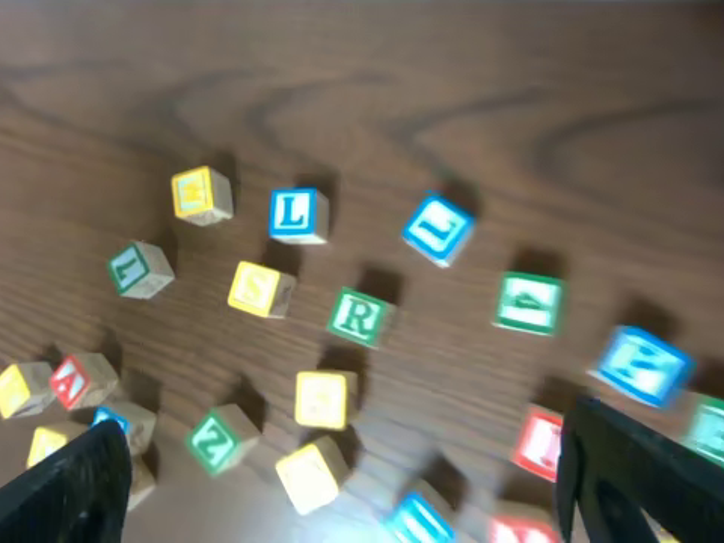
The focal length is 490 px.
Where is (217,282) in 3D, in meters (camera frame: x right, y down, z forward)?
(-0.105, 0.008, 0.350)

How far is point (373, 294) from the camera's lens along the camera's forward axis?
32.0 centimetres

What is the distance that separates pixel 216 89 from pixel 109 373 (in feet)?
0.76

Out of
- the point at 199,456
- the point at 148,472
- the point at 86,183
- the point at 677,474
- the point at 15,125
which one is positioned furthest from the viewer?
the point at 15,125

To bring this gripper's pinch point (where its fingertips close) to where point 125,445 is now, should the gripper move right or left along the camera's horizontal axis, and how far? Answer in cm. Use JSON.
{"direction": "left", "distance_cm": 4.0}

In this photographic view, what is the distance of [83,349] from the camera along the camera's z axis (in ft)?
1.22

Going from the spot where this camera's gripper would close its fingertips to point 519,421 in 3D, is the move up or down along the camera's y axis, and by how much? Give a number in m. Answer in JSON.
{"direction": "down", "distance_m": 0.052}

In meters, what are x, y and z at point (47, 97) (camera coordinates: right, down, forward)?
(-0.282, -0.156, 0.417)

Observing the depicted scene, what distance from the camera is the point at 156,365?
35.4cm

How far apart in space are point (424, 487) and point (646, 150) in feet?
0.77

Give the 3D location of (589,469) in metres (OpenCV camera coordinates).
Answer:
(0.040, 0.035, 0.088)

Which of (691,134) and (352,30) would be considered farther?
(352,30)

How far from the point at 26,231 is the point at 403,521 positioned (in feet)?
1.25

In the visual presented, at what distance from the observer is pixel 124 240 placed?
1.232 ft

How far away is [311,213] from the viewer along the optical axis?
1.002 ft

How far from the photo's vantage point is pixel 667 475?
0.225ft

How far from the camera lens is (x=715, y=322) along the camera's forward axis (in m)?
0.27

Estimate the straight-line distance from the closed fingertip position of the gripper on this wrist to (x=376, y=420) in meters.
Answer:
0.22

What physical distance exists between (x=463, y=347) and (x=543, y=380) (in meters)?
0.05

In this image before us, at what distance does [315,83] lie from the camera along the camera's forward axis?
35.0 centimetres

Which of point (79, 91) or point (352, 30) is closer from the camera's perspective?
point (352, 30)

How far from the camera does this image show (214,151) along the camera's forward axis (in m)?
0.36

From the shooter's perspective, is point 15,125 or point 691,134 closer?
point 691,134

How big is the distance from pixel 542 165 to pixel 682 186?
75 mm

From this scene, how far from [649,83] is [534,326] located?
6.36 inches

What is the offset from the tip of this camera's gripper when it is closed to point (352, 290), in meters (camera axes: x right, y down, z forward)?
(0.000, -0.023, 0.198)

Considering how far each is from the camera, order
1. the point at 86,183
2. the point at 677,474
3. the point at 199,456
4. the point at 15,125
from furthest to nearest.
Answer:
the point at 15,125
the point at 86,183
the point at 199,456
the point at 677,474
